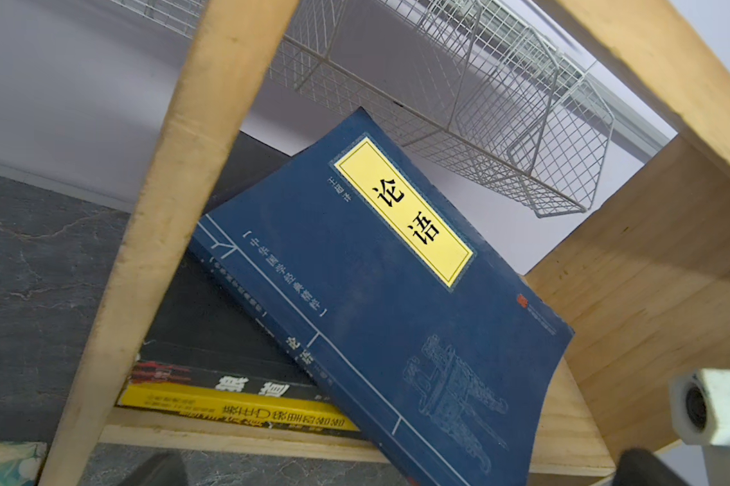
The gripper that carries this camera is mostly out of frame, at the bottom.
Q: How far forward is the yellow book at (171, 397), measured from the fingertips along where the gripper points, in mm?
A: 65 mm along the approach axis.
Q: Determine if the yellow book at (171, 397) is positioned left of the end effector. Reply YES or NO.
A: YES
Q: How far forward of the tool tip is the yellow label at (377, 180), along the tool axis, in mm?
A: Estimated 175 mm.
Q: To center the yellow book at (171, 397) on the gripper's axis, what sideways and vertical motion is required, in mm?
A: It's 85 mm left and 43 mm down in the gripper's frame.
